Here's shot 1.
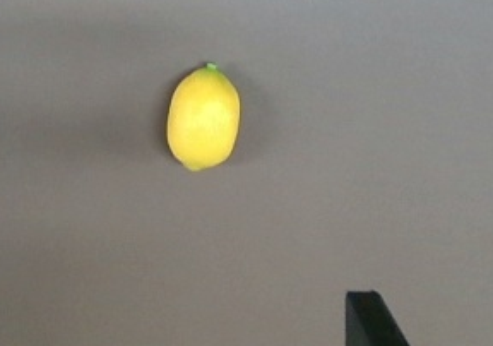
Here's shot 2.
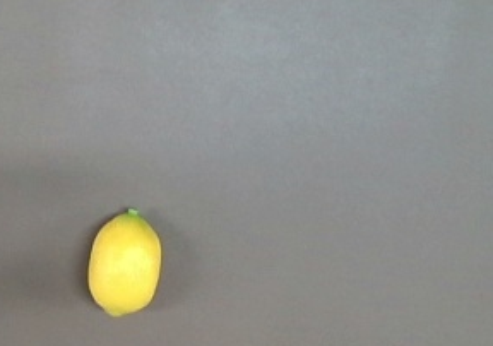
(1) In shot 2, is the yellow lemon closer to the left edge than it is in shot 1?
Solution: yes
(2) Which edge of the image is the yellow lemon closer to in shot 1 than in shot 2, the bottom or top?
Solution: top
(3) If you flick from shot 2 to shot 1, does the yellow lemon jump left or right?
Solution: right
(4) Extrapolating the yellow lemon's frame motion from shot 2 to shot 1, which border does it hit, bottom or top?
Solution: top
